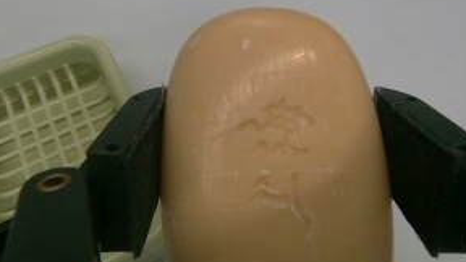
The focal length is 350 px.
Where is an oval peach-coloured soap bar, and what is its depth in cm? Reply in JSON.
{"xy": [277, 219], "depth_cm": 7.2}
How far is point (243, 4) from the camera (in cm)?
25.7
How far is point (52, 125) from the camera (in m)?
0.18
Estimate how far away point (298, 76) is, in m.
0.08
